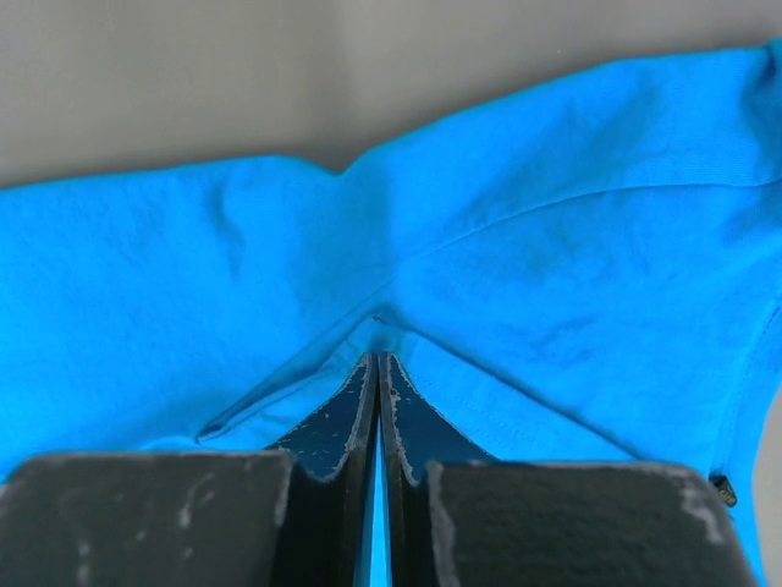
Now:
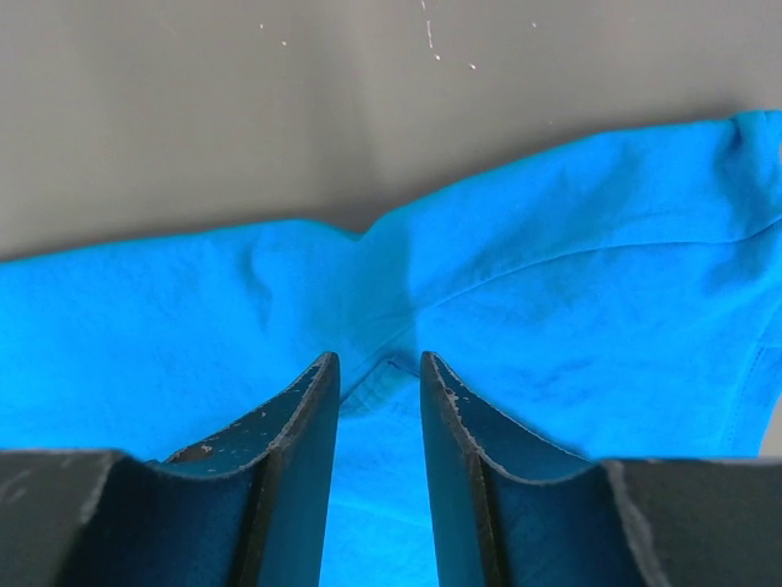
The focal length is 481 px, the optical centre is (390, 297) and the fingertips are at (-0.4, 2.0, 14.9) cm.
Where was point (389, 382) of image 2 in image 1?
[376, 339]
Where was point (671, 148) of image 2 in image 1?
[694, 79]
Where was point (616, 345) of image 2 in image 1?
[620, 302]
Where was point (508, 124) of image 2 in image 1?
[510, 50]
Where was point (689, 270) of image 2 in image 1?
[709, 217]
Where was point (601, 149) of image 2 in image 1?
[616, 79]
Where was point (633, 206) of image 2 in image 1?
[649, 143]
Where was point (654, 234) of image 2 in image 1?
[671, 174]
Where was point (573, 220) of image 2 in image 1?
[579, 159]
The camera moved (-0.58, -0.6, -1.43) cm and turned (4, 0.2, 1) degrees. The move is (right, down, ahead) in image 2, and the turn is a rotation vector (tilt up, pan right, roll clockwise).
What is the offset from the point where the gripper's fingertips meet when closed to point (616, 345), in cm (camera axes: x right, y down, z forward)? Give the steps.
In image 1: (620, 302)
Lens distortion: small, but the point shifts too little to triangulate reliably
Estimated depth ≈ 16.7 cm
Right of the camera = (x - centre x) * depth / focal length = (616 - 390) * 16.7 / 481 = 7.8 cm
Down from the camera = (y - centre y) * depth / focal length = (345 - 297) * 16.7 / 481 = 1.7 cm
From the fingertips = (right, down, depth) - fingertips = (7.8, 1.7, 16.7) - (-0.4, 2.0, 14.9) = (8.2, -0.3, 1.8) cm
Between the fingers? no
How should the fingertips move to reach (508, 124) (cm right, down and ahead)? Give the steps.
In image 1: (510, 50)
Lens distortion: small
Corrected for the turn = (510, 50) rotated by (-4, -0.2, -1) degrees = (500, 89)
Disparity in y = 89 - 124 = -35 px
Pixels from centre = 89 - 297 = -208 px
Depth = (focal length * move down - pixels from centre * move ahead) / disparity = (481 * (-0.6) - (-208) * (-1.43)) / (-35) = (-288.6 - 297.44) / (-35) = -586.04 / (-35) = 16.7 cm
Right of the camera = (x - centre x) * depth / focal length = (508 - 390) * 16.7 / 481 = 4.1 cm
Down from the camera = (y - centre y) * depth / focal length = (124 - 297) * 16.7 / 481 = -6.0 cm
From the fingertips = (right, down, depth) - fingertips = (4.1, -6.0, 16.7) - (-0.4, 2.0, 14.9) = (4.5, -8.0, 1.8) cm
Between the fingers? no
